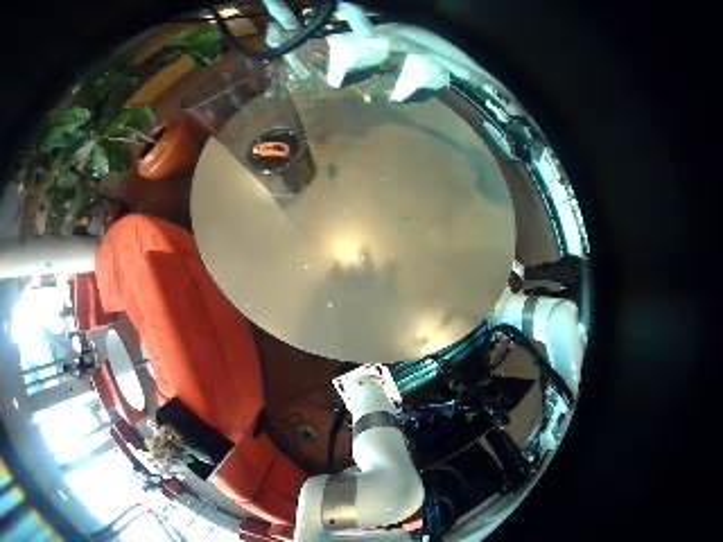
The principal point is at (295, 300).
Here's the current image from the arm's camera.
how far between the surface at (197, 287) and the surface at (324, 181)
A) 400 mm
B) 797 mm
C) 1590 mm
B)
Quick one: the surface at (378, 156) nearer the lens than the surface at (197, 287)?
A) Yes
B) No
A)
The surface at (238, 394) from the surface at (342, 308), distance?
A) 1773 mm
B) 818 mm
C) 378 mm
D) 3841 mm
B)
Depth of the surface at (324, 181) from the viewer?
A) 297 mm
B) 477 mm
A)
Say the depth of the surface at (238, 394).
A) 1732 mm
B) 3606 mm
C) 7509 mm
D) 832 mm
D)
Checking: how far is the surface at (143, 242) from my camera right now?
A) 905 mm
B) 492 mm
A)
